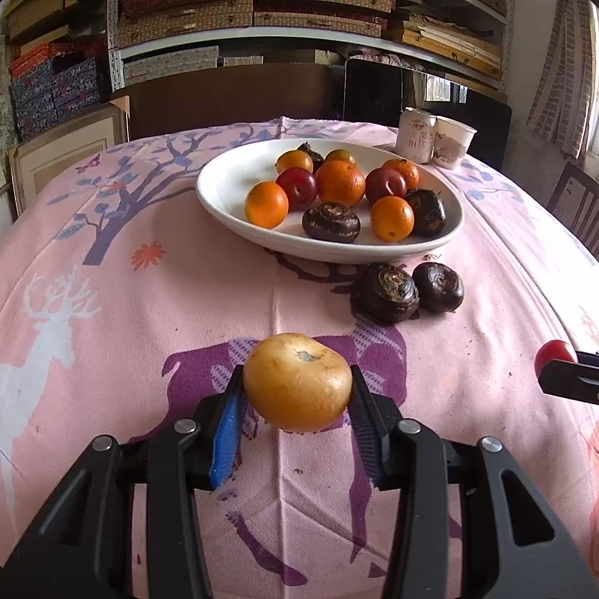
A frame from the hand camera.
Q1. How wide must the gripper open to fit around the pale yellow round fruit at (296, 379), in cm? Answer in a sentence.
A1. Measured across, the pale yellow round fruit at (296, 379) comes to 4 centimeters.

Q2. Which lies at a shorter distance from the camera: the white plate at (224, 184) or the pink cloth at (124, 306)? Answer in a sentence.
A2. Depth-wise, of the white plate at (224, 184) and the pink cloth at (124, 306), the nearer is the pink cloth.

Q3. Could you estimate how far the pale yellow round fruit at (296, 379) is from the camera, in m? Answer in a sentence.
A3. The pale yellow round fruit at (296, 379) sits 0.09 meters from the camera.

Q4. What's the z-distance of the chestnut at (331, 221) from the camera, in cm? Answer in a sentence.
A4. Along the camera's viewing axis, the chestnut at (331, 221) is 19 centimeters out.

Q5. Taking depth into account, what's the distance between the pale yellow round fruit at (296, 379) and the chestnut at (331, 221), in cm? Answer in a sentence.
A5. The distance separating the pale yellow round fruit at (296, 379) and the chestnut at (331, 221) is roughly 13 centimeters.

